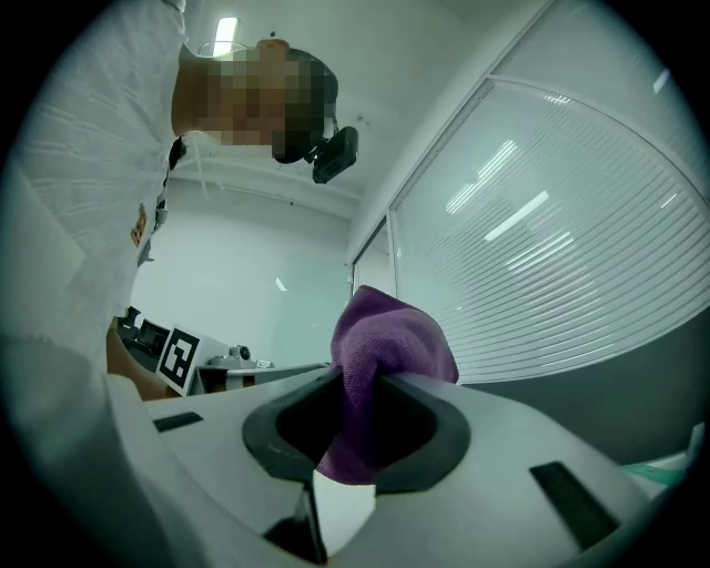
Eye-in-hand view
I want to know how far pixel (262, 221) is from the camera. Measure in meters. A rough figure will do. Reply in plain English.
From the viewpoint of this photo, pixel (262, 221) is 2.10 meters away.
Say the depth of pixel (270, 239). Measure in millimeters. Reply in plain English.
From the viewpoint of this photo, pixel (270, 239) is 2023 millimeters away.
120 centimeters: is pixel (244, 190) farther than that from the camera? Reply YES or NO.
YES
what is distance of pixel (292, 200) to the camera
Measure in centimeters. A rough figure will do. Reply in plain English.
Pixel (292, 200) has a depth from the camera of 235 centimeters.
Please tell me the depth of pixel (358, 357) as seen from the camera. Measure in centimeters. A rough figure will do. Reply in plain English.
Looking through the camera, pixel (358, 357) is about 10 centimeters away.
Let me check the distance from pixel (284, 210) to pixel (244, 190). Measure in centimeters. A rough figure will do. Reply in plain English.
The real-world distance between pixel (284, 210) and pixel (244, 190) is approximately 75 centimeters.
